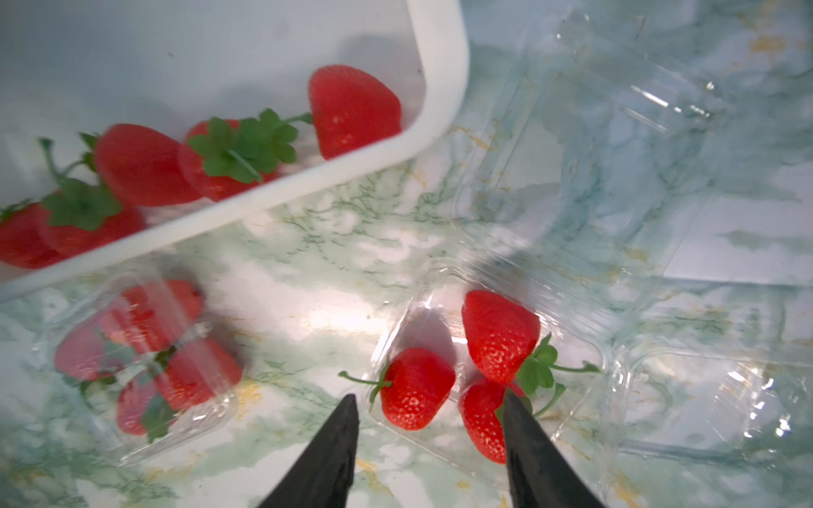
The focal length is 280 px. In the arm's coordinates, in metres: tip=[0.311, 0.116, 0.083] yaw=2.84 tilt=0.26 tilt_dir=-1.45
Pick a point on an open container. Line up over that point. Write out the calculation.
Open container: pixel (428, 322)
Going straight down, the gripper lands at: (433, 313)
Offset right in the image ≈ -0.003 m
Offset up in the image ≈ -0.006 m
Image right, in the arm's axes = (cos(yaw), sin(yaw)) = (cos(2.84), sin(2.84)) = (-0.955, 0.297)
Image up, in the arm's axes = (-sin(yaw), cos(yaw)) = (-0.297, -0.955)
Move = offset right × image right + offset up × image up = -0.003 × (-0.955, 0.297) + (-0.006) × (-0.297, -0.955) = (0.005, 0.005) m
Goal = tip + move = (0.311, 0.116) + (0.005, 0.005) = (0.316, 0.121) m
Distance to move = √(0.005² + 0.005²) = 0.007 m
Already lined up (within 0.02 m)? 0.007 < 0.02, so yes
